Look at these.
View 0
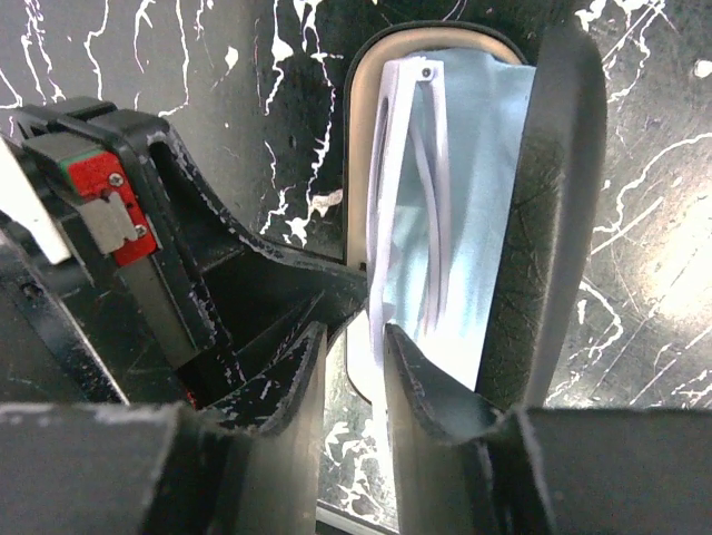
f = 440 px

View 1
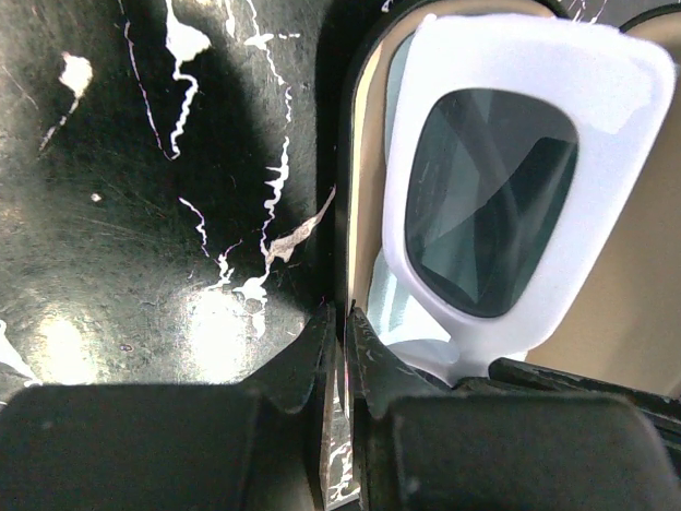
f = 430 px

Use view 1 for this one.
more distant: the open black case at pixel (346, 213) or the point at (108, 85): the open black case at pixel (346, 213)
